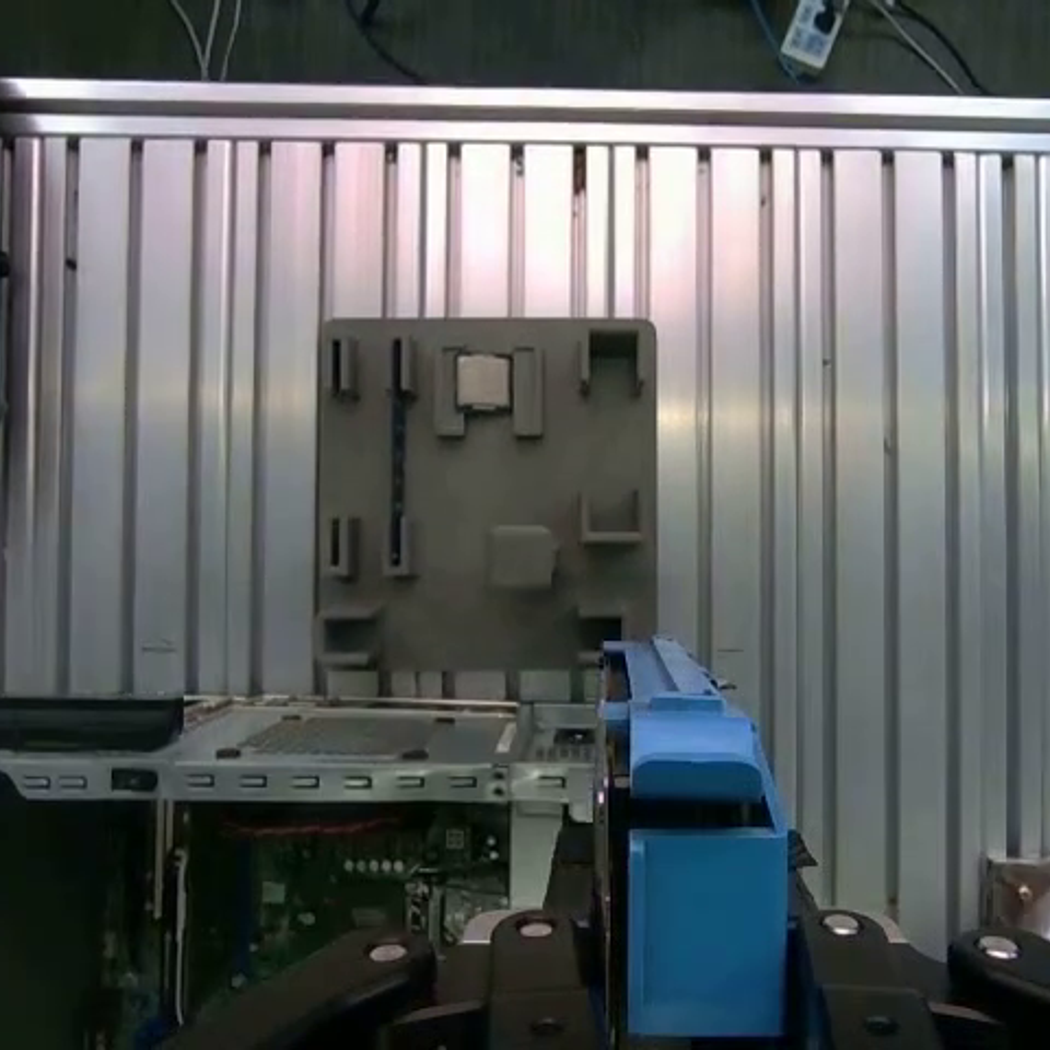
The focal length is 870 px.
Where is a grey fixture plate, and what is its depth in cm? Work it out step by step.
Location: (486, 504)
Edge pixels: (318, 508), (657, 508)
Span in pixels = 657 − 318 = 339 px
Actual span ≈ 20.9 cm
Depth = focal length × actual span ÷ span in pixels = 870 × 20.9 ÷ 339 = 53.6 cm
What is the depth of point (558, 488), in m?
0.54
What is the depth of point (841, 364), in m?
0.56
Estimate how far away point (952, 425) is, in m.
0.56
